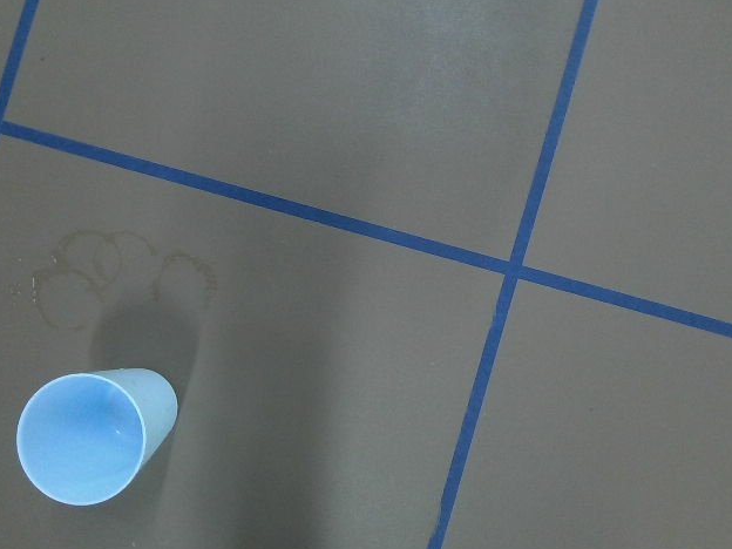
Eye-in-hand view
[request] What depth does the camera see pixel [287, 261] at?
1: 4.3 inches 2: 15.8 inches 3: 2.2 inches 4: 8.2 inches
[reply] 2
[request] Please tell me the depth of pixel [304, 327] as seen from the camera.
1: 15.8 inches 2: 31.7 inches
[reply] 1
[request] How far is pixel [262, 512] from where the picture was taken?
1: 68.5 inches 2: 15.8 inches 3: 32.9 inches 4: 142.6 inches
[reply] 2
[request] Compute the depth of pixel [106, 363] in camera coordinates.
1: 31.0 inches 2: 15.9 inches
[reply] 2
